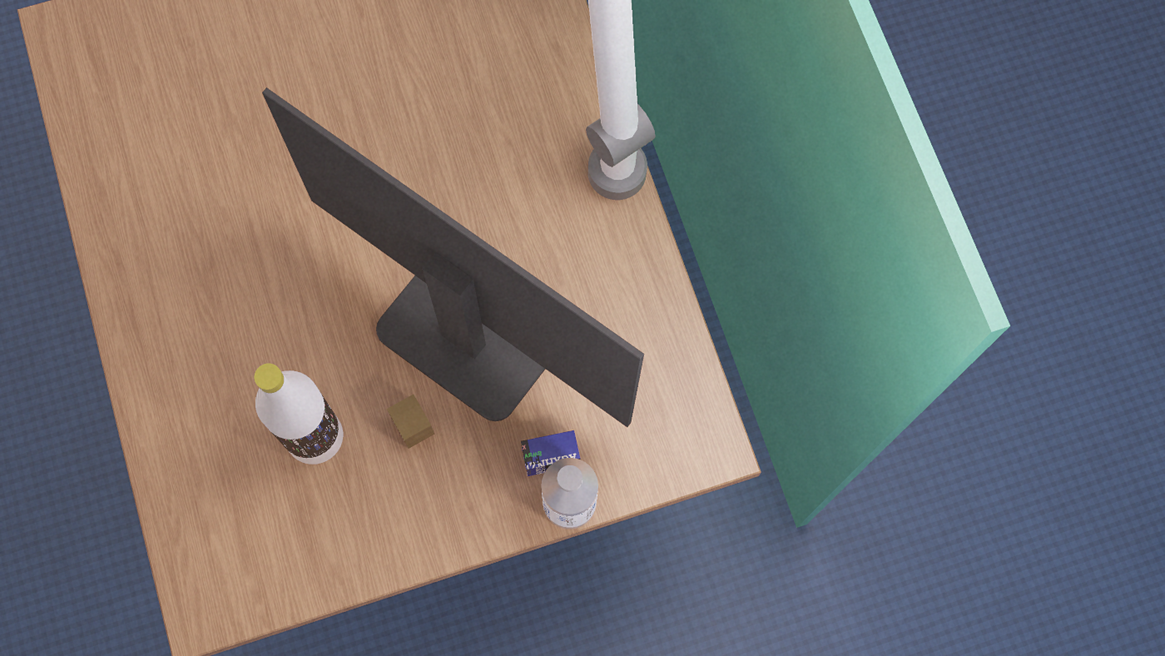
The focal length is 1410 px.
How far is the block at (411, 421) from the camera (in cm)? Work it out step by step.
Real span: about 5.8 cm
Edge pixels: (400, 401), (421, 440)
Span in the image = sqrt((421 - 400)^2 + (440 - 401)^2) = 44 px
Depth = focal length * real span / span in the image = 1410 * 5.8 / 44 = 185.9 cm
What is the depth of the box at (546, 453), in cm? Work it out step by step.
Real span: about 6.9 cm
Edge pixels: (524, 458), (577, 447)
Span in the image = sqrt((577 - 524)^2 + (458 - 447)^2) = 54 px
Depth = focal length * real span / span in the image = 1410 * 6.9 / 54 = 180.2 cm
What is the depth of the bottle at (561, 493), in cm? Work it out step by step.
Real span: about 6.6 cm
Edge pixels: (542, 493), (597, 493)
Span in the image = 597 - 542 = 55 px
Depth = focal length * real span / span in the image = 1410 * 6.6 / 55 = 169.2 cm
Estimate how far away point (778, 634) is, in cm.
251.3
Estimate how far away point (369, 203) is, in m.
1.651
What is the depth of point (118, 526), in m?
2.557
